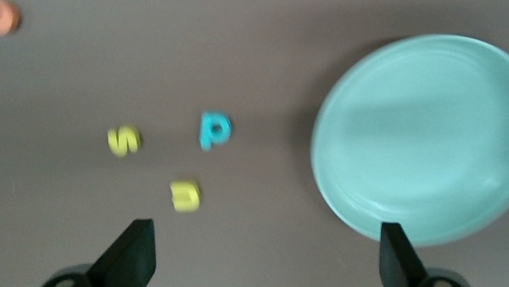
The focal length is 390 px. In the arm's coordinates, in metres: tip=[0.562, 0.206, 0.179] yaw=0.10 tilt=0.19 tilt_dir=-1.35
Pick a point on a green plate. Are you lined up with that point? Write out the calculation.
Green plate: at (429, 138)
Spot straight below the gripper: (276, 97)
Error right in the image ≈ 0.137 m
Error up in the image ≈ -0.041 m
Image right, in the arm's axes = (cos(yaw), sin(yaw)) = (cos(0.10), sin(0.10)) = (0.995, 0.100)
Image up, in the arm's axes = (-sin(yaw), cos(yaw)) = (-0.100, 0.995)
Move = error right · image right + error up · image up = 0.137 · (0.995, 0.100) + (-0.041) · (-0.100, 0.995) = (0.140, -0.027) m
Target = tip + move = (0.562, 0.206) + (0.140, -0.027) = (0.702, 0.179) m
Distance to move = √(0.140² + (-0.027)²) = 0.143 m
Lined up (within 0.02 m)? 0.143 ≥ 0.02, so no
